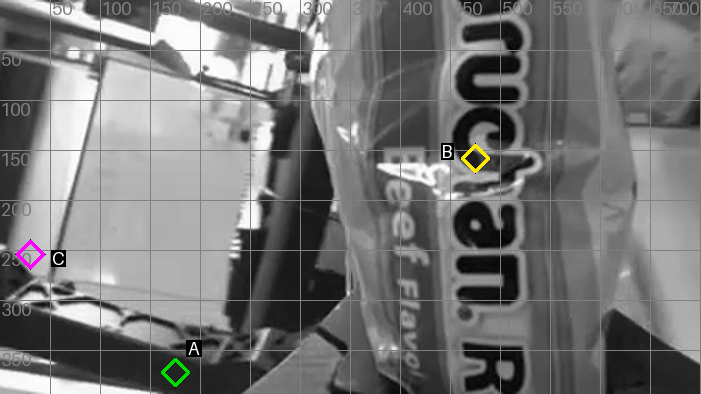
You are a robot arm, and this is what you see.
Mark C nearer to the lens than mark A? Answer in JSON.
{"result": false}
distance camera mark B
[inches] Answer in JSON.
{"result_in": 2.2}
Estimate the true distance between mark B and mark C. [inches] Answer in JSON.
{"result_in": 135.3}
